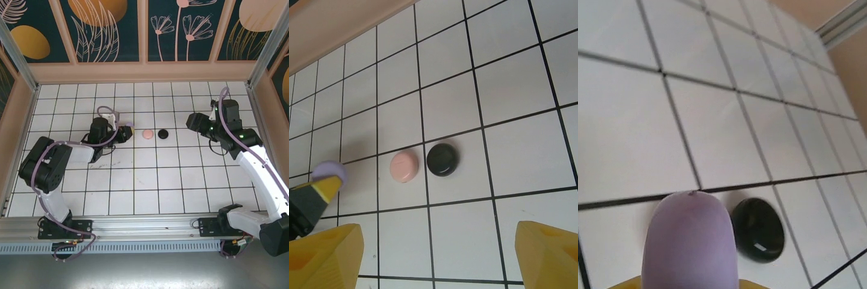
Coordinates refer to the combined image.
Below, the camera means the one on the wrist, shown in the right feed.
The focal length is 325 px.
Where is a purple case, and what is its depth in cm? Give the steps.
Location: (690, 266)
Edges: (641, 281), (739, 281)
Size in the image = 739 - 641 = 98 px
Physical size: about 2.0 cm
Depth = focal length * physical size / size in the image = 325 * 2.0 / 98 = 6.6 cm
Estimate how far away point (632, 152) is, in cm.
20.3
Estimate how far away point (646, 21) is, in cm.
26.7
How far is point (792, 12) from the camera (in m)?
0.602
